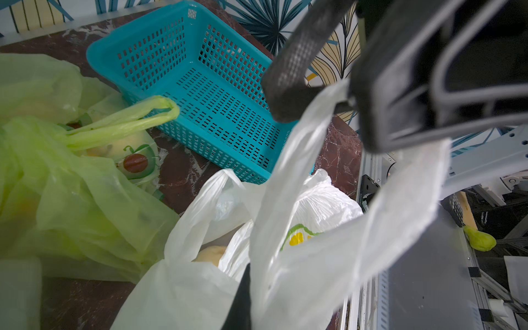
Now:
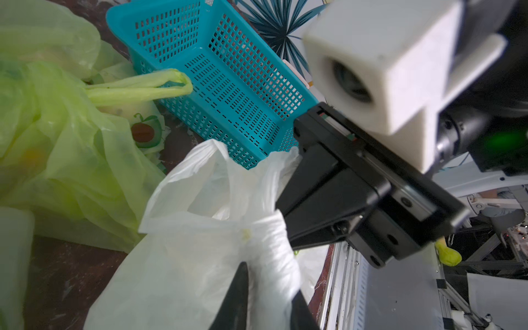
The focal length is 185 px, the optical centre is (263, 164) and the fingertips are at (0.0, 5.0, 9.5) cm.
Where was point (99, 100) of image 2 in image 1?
[84, 144]
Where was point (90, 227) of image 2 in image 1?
[95, 264]
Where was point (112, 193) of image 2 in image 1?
[108, 232]
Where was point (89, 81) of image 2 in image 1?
[77, 121]
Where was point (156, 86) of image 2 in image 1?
[140, 118]
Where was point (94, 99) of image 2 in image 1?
[78, 144]
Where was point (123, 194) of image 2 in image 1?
[118, 231]
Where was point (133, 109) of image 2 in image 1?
[123, 142]
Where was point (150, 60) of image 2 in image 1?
[133, 90]
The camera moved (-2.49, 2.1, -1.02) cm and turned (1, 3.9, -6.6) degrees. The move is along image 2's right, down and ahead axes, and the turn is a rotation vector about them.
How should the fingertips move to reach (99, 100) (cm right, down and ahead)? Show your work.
Same point in image 1: (84, 144)
Lens distortion: small
Without the rotation = (84, 144) rotated by (-1, -3.9, 6.6) degrees = (62, 123)
Disparity in x = 62 - 99 = -37 px
Pixels from centre = 62 - 263 = -201 px
Depth = (focal length * move right - pixels from centre * move ahead) / disparity = (185 * (-2.49) - (-201) * (-1.02)) / (-37) = (-460.65 - 205.02) / (-37) = -665.67 / (-37) = 18.0 cm
Right of the camera ~ -16.0 cm
Down from the camera ~ -5.8 cm
From the fingertips = (right, down, depth) - fingertips = (-16.0, -5.8, 18.0) - (0.0, 5.0, 9.5) = (-16.0, -10.8, 8.5) cm
Would closing now pinch that exact spot? no
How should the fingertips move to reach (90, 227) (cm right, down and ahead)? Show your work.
Same point in image 1: (95, 264)
Lens distortion: small
Without the rotation = (95, 264) rotated by (-1, -3.9, 6.6) degrees = (57, 253)
Disparity in x = 57 - 90 = -33 px
Pixels from centre = 57 - 263 = -206 px
Depth = (focal length * move right - pixels from centre * move ahead) / disparity = (185 * (-2.49) - (-206) * (-1.02)) / (-33) = (-460.65 - 210.12) / (-33) = -670.77 / (-33) = 20.3 cm
Right of the camera ~ -19.0 cm
Down from the camera ~ 6.6 cm
From the fingertips = (right, down, depth) - fingertips = (-19.0, 6.6, 20.3) - (0.0, 5.0, 9.5) = (-19.0, 1.6, 10.8) cm
Would closing now pinch that exact spot? no
